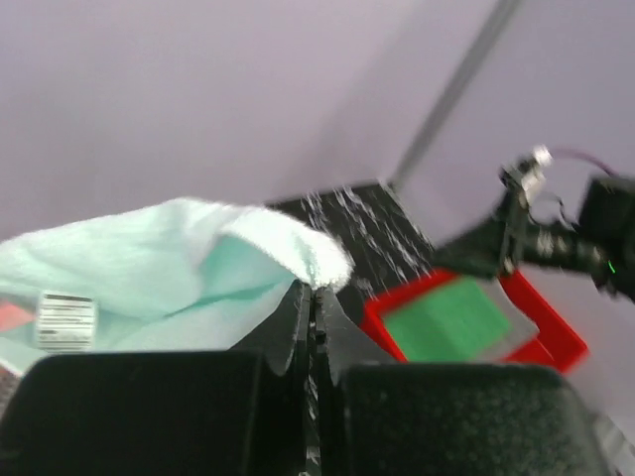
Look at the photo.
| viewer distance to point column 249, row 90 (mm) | 629 |
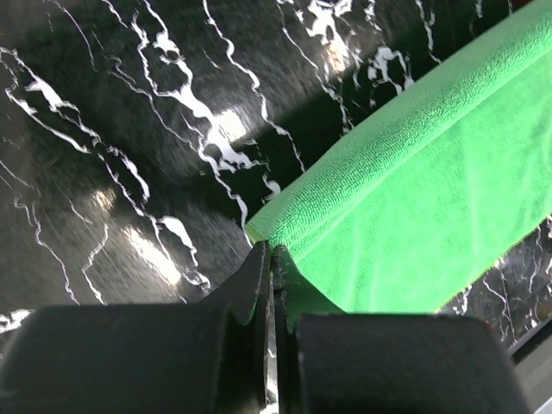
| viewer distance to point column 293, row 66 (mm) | 212 |
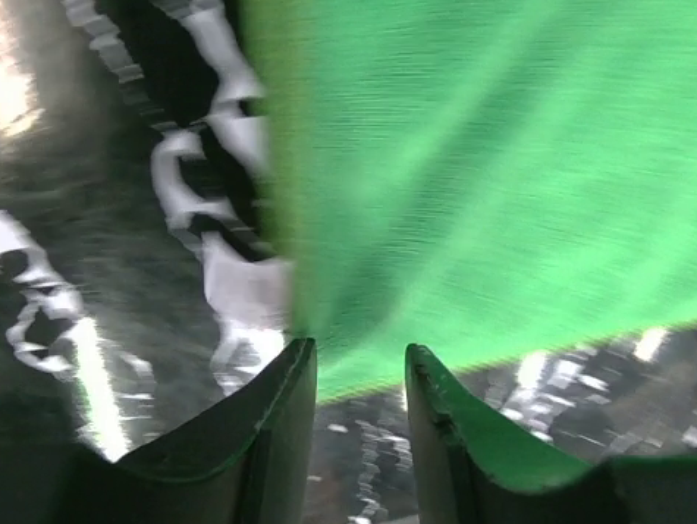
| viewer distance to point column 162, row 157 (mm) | 122 |
